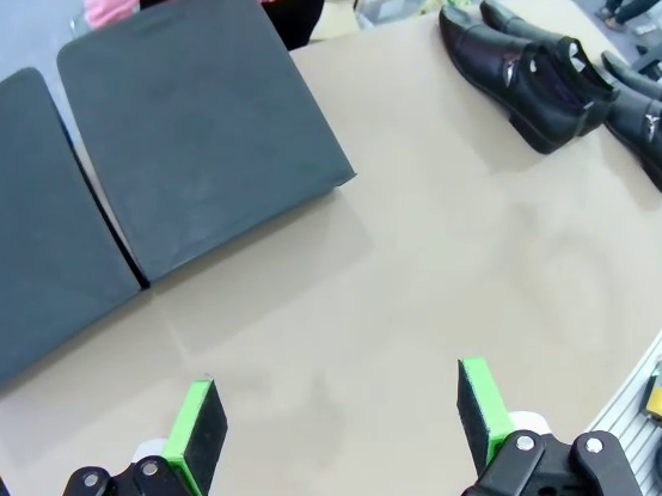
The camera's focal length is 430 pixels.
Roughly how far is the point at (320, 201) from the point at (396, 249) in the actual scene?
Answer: ~3.7 inches
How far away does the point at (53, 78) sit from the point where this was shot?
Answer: ~54.2 inches
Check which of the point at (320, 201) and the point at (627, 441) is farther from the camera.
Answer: the point at (627, 441)
